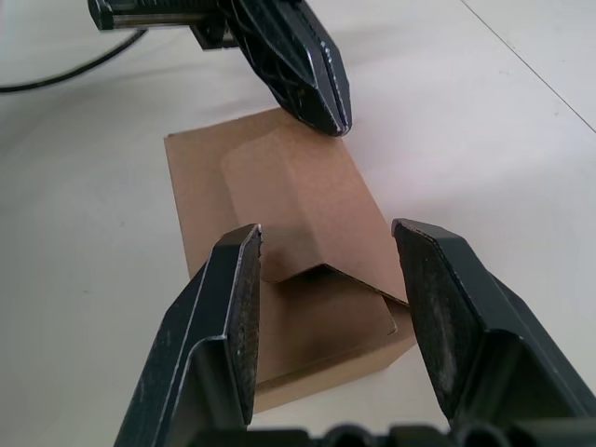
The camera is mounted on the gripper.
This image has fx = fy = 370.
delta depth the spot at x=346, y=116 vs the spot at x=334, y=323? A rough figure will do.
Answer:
The range offset of the spot at x=346, y=116 beyond the spot at x=334, y=323 is 21mm.
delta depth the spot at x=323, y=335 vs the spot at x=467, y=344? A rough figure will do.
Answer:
The range offset of the spot at x=323, y=335 beyond the spot at x=467, y=344 is 36mm.
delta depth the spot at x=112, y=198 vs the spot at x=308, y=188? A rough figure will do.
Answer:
The range offset of the spot at x=112, y=198 beyond the spot at x=308, y=188 is 92mm.
